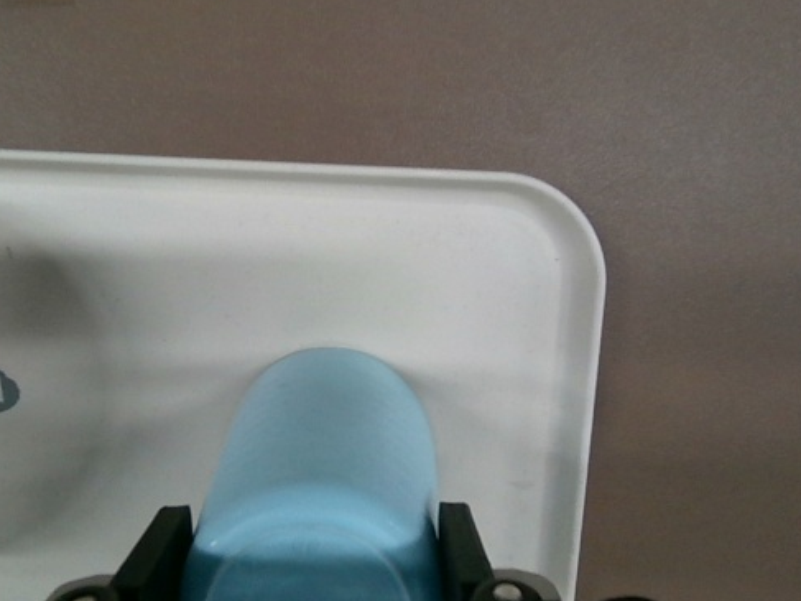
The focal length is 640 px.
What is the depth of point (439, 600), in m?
0.136
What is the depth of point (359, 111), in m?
0.200
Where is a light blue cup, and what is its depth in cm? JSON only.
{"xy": [311, 524], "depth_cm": 12.7}
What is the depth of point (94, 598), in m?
0.113
